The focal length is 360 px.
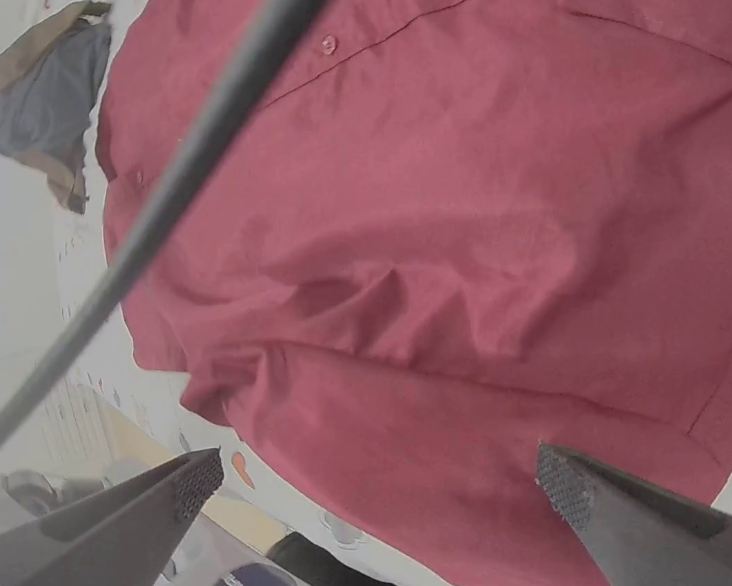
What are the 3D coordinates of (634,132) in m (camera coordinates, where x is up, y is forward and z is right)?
(0.059, 0.104, 0.099)

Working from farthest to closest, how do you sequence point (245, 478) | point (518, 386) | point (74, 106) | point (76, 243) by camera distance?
point (76, 243), point (74, 106), point (245, 478), point (518, 386)

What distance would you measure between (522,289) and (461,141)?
2.68 inches

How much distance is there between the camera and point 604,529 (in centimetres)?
5.8

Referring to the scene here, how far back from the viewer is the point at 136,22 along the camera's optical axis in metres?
0.364

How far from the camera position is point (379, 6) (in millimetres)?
161

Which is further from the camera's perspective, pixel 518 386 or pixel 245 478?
pixel 245 478

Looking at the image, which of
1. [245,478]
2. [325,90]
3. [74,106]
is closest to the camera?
[325,90]

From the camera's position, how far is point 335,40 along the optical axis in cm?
18.1

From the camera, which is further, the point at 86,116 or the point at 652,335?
the point at 86,116

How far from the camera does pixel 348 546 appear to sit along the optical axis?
252 millimetres

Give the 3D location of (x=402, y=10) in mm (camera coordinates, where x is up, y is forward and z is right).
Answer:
(146, 154, 18)

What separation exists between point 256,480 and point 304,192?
0.278m

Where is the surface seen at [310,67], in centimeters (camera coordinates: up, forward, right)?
(13.9, 19.7, -3.6)

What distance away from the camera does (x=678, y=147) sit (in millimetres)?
98

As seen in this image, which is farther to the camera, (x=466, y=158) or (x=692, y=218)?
(x=466, y=158)

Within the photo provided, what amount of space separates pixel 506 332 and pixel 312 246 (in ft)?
0.385

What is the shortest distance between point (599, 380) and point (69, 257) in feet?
3.572

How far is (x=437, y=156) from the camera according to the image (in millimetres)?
152

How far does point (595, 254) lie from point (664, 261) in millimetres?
27

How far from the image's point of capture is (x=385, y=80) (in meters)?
0.167

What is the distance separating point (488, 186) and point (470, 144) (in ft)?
0.069

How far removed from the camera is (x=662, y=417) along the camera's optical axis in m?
0.110
